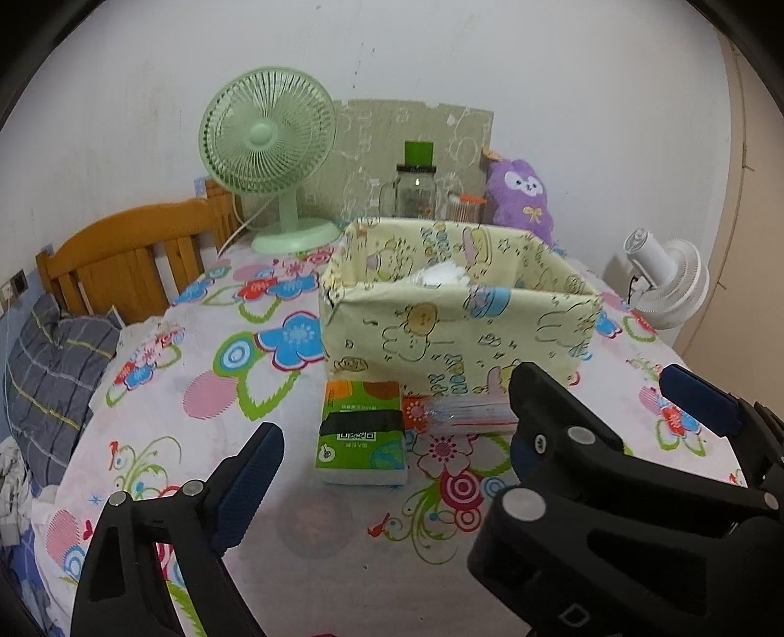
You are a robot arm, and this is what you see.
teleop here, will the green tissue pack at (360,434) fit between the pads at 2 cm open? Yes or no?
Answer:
No.
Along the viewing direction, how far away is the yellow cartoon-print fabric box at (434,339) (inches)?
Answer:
7.5 in.
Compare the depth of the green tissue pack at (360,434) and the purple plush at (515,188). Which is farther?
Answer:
The purple plush.
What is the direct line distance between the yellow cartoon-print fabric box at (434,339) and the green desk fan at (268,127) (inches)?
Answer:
14.9 in.
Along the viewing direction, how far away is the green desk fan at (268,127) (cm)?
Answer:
31.2 cm.
